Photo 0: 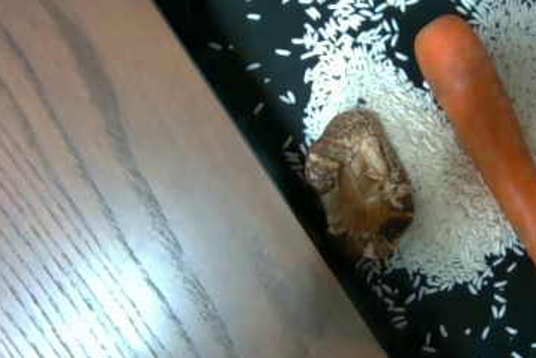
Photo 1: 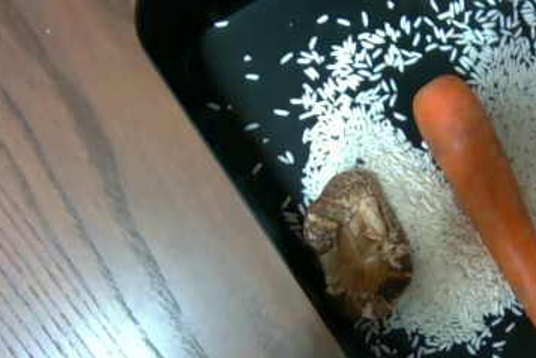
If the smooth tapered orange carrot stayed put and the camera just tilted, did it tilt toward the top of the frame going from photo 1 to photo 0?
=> no
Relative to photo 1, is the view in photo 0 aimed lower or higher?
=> lower
